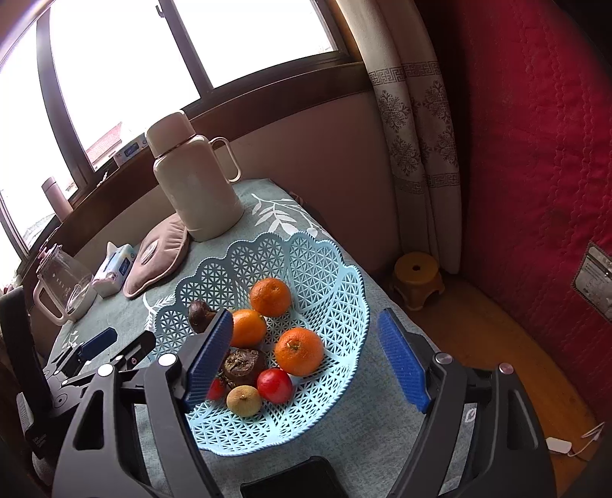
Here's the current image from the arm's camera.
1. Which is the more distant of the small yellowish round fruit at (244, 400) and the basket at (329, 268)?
basket
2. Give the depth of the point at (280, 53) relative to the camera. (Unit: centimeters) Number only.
60.5
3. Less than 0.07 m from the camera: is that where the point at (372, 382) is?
nope
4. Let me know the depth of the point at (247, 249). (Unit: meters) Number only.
0.261
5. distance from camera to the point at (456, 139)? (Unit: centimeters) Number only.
64.3
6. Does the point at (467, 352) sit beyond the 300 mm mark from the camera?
yep
